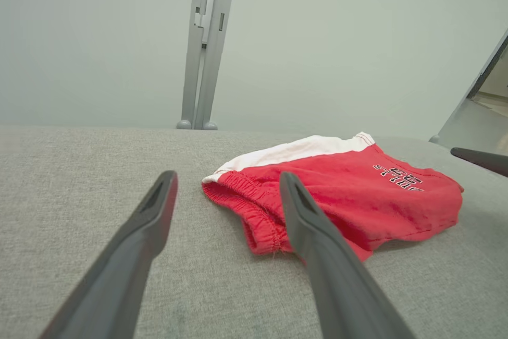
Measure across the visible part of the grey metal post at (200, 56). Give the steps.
True size ≈ 7.9 cm
Endpoints: (186, 55), (220, 59)
Size in the image = sqrt((220 - 186)^2 + (59 - 55)^2) = 34 px
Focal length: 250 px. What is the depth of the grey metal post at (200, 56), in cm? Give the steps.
Distance from the camera = focal length * true size / size in the image = 250 * 7.9 / 34 = 58.1 cm
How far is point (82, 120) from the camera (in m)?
0.61
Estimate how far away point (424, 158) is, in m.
0.43
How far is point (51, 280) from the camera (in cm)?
15.7
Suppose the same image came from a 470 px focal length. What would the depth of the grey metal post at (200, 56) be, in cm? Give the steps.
Distance from the camera = focal length * true size / size in the image = 470 * 7.9 / 34 = 109.2 cm
